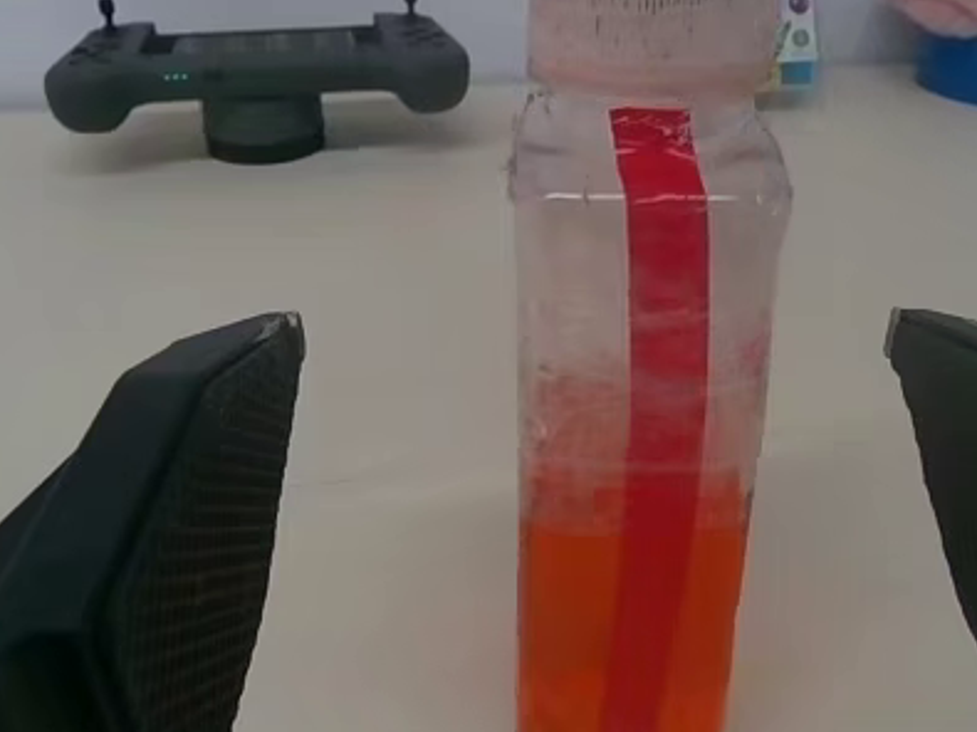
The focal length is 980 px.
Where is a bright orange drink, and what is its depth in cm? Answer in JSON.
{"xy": [622, 649], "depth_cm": 17.6}
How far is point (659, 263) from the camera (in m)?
0.143
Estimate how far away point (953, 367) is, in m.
0.090
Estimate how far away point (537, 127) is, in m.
0.152
